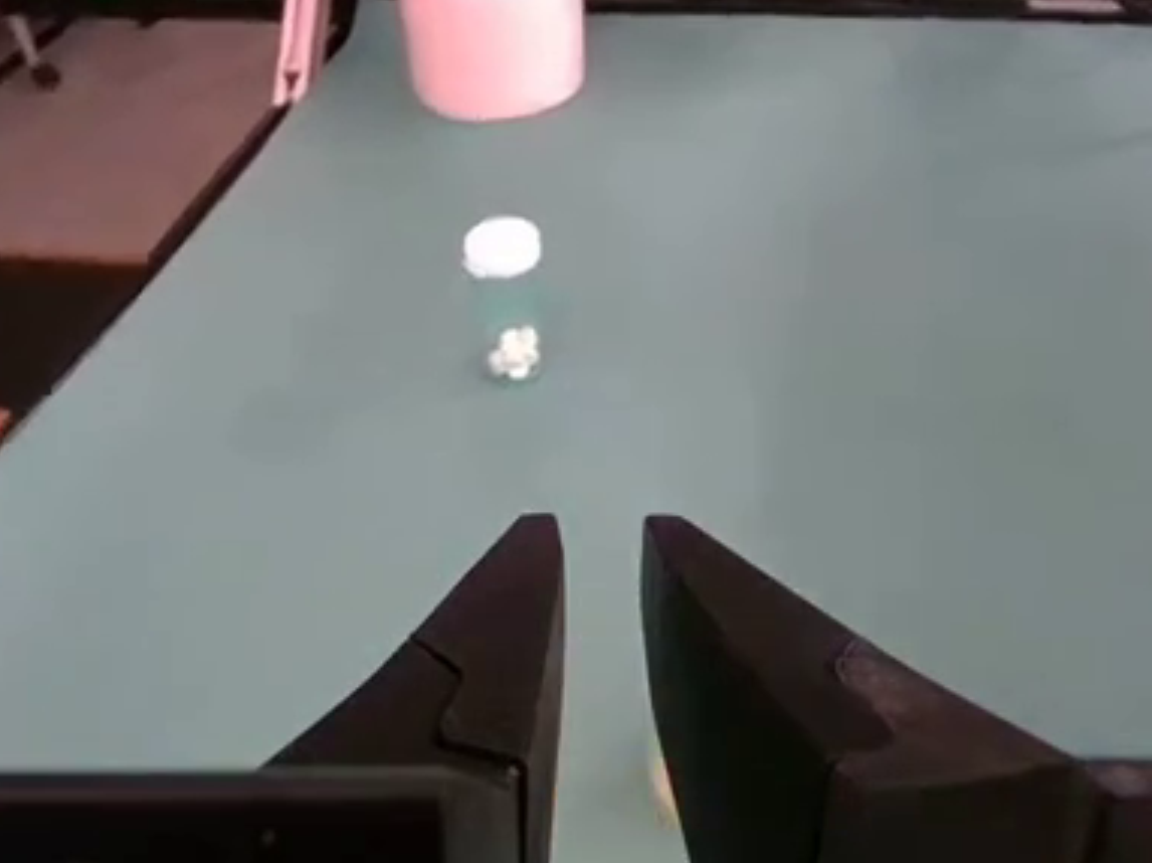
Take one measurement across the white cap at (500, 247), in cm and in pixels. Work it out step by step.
Physical size ≈ 2.8 cm
Edge pixels: (462, 247), (541, 247)
Size in pixels = 541 - 462 = 79 px
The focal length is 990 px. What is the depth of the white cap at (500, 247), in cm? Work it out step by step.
Distance = focal length · physical size / size in pixels = 990 · 2.8 / 79 = 35.1 cm
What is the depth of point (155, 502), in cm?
35.1
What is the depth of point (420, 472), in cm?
35.3
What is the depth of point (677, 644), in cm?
9.0
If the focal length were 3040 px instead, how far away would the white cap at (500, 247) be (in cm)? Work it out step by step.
Distance = focal length · physical size / size in pixels = 3040 · 2.8 / 79 = 107.7 cm
